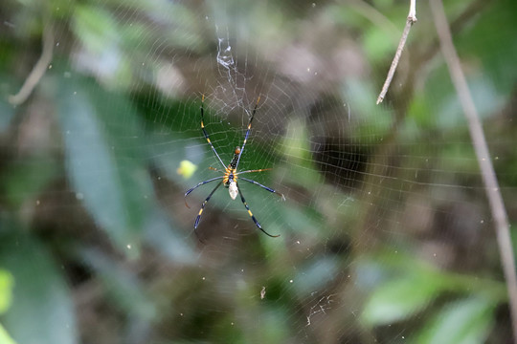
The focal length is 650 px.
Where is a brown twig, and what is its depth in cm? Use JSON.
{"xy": [36, 68], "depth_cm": 65.2}
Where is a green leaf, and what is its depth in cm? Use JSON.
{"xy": [106, 160], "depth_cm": 65.9}
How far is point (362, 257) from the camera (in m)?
0.874
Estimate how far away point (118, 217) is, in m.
0.649
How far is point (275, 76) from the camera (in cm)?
91.9
